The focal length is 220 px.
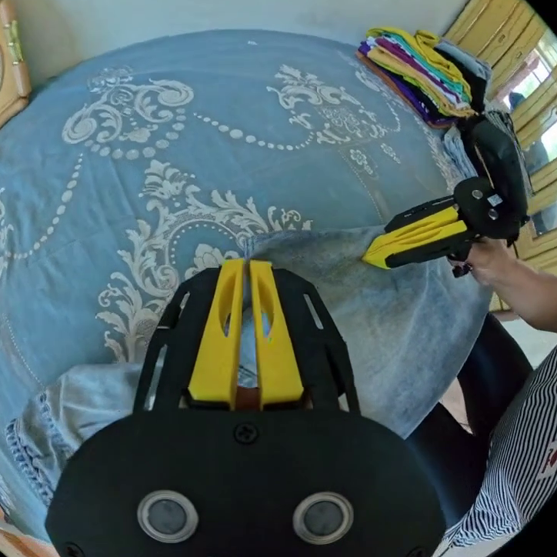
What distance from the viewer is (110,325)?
23.1 centimetres

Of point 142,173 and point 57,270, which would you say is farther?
point 142,173

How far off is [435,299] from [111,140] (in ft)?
2.370

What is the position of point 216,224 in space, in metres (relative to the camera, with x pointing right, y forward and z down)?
(-0.092, 0.308, -0.082)

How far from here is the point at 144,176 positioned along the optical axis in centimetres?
28.4

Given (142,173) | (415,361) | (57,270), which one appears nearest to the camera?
(57,270)

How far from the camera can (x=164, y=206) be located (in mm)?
287

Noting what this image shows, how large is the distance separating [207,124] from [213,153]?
8.2 centimetres

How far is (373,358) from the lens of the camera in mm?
322

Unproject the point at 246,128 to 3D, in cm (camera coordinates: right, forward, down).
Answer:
(-5.4, 36.4, -29.6)

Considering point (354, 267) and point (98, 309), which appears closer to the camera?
point (98, 309)

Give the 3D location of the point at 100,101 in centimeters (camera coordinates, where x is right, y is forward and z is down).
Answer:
(-38.5, 27.0, -40.3)

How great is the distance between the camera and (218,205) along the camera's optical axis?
315 mm

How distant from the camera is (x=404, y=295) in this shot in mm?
369

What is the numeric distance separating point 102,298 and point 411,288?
0.520 meters

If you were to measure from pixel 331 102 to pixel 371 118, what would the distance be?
0.465ft

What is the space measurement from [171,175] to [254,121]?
213mm

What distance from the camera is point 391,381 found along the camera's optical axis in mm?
327

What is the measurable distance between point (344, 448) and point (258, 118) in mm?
509

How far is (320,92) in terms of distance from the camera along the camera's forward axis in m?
0.472

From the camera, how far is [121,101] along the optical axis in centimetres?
28.8

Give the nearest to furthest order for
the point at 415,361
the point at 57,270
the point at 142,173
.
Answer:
the point at 57,270, the point at 142,173, the point at 415,361

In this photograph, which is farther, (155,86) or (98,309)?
(155,86)
